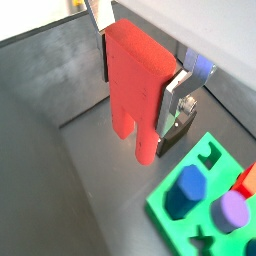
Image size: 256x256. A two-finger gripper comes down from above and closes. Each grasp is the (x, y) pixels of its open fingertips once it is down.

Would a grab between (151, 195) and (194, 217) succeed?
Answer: No

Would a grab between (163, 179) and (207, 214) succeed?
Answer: Yes

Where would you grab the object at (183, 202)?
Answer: [[172, 170], [202, 211]]

